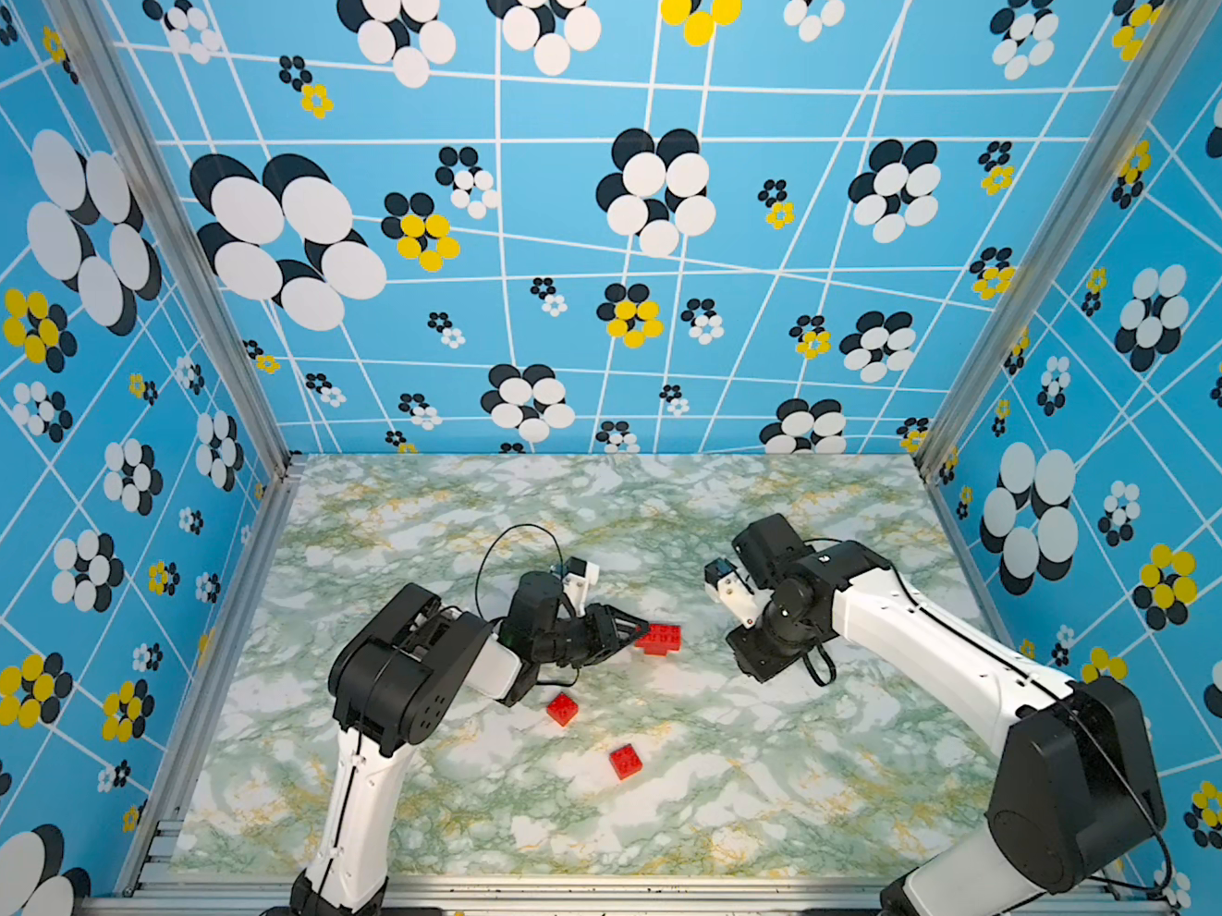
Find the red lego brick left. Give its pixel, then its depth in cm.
(563, 708), 91.3 cm
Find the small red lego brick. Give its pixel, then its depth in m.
(627, 763), 0.863 m
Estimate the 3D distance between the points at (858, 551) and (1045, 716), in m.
0.217
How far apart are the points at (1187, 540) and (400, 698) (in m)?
0.858
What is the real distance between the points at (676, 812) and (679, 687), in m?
0.170
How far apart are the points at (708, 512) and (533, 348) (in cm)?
40.0
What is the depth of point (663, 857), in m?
0.814
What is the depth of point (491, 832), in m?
0.833
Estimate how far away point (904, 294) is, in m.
1.012
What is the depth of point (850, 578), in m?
0.607
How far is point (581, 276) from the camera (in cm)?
99.6
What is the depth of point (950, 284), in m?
1.001
